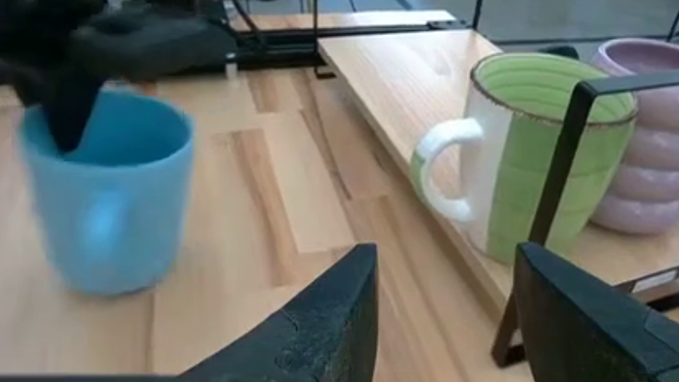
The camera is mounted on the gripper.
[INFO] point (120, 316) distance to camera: 33.4 centimeters
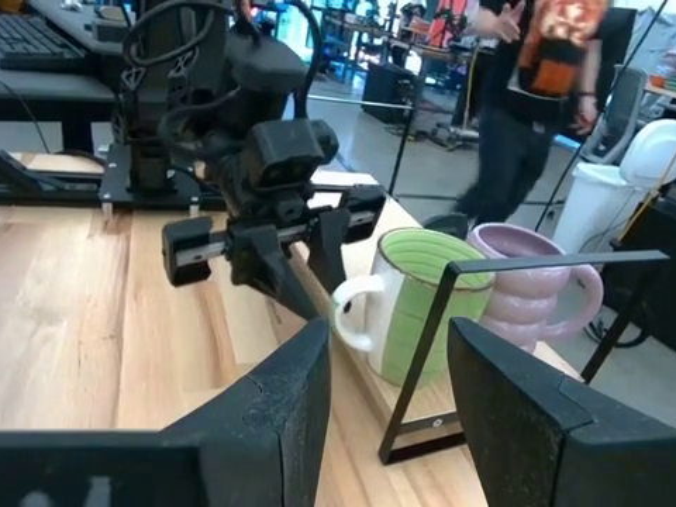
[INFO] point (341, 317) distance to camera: 32.1 centimeters
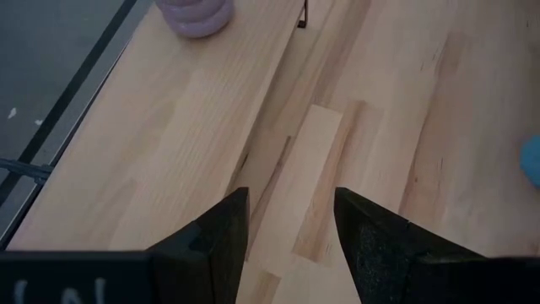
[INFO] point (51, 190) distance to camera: 29.6 centimeters
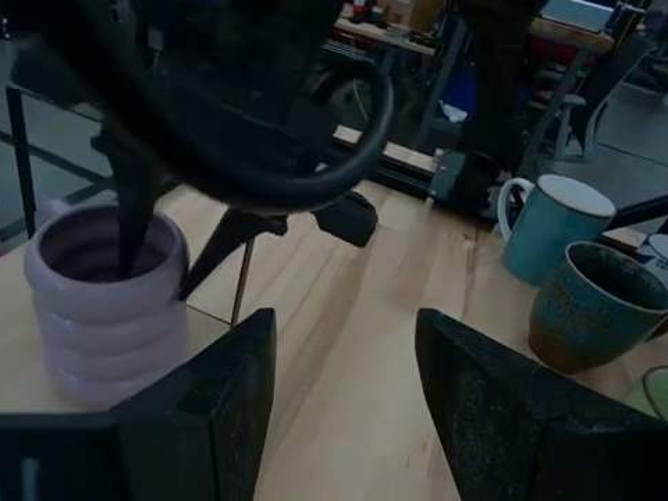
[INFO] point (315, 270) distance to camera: 51.3 centimeters
